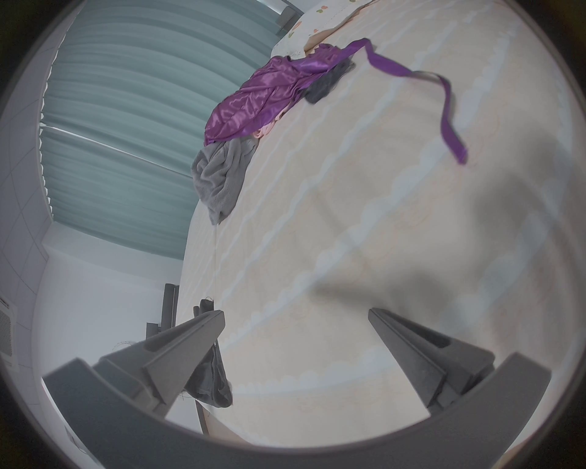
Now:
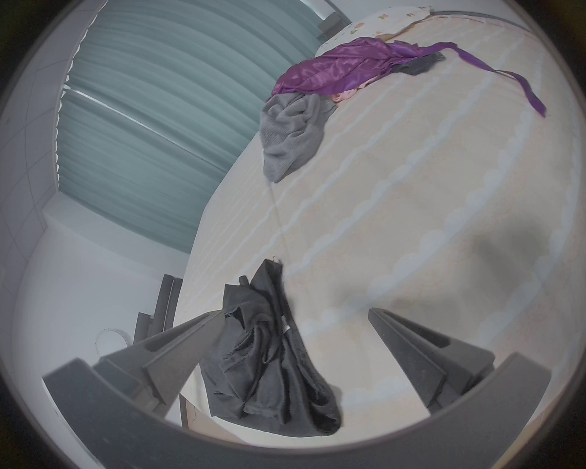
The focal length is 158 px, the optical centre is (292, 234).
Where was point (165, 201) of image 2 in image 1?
[154, 215]
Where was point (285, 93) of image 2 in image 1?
[208, 145]
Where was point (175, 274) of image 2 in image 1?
[175, 282]
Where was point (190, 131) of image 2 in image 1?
[165, 149]
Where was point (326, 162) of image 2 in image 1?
[236, 220]
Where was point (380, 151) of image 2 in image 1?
[256, 224]
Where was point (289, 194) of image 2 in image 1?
[220, 242]
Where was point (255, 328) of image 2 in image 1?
hidden
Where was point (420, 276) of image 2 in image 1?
[251, 337]
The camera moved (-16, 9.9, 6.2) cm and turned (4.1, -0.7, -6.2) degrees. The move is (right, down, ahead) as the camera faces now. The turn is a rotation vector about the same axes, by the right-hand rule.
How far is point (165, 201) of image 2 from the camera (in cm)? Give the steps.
Match in image 1: (154, 215)
Lens distortion: too large to triangulate
Estimated depth ≈ 158.6 cm
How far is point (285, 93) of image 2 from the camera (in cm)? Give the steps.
Match in image 1: (208, 145)
Lens distortion: too large to triangulate
Estimated depth ≈ 27.7 cm
